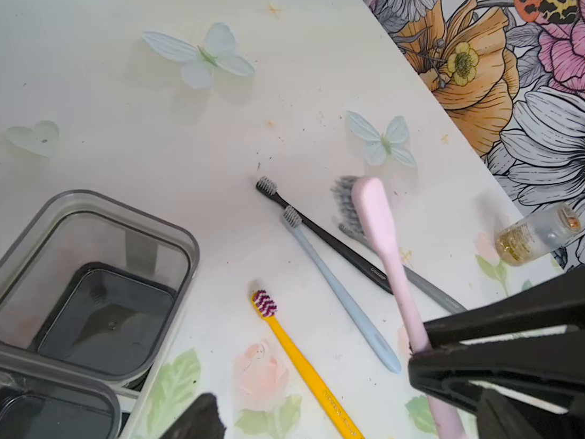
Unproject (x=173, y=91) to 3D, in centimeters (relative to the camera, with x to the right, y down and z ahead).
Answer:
(-12.0, -12.6, 40.0)

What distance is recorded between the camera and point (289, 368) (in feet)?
1.021

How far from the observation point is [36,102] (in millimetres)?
348

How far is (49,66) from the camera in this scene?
1.204 feet

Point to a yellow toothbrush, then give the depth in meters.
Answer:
(316, 383), 0.307 meters

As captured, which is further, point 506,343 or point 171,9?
point 171,9

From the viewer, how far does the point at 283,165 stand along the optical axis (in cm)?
40.5

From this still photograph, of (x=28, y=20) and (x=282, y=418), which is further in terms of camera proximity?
(x=28, y=20)

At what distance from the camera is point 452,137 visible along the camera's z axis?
1.764 ft

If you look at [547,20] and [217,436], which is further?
[547,20]

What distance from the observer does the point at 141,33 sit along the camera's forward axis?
420 millimetres

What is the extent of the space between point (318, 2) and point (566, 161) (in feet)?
1.507

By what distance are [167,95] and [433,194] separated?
1.109ft

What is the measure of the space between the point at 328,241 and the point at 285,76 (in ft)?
0.727

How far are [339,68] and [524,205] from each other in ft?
1.282

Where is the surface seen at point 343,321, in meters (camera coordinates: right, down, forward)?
(0.051, 0.092, 0.345)

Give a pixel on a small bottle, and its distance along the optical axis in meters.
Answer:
(535, 234), 0.409 meters

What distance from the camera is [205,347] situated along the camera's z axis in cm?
30.0

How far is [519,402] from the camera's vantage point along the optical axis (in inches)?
4.61
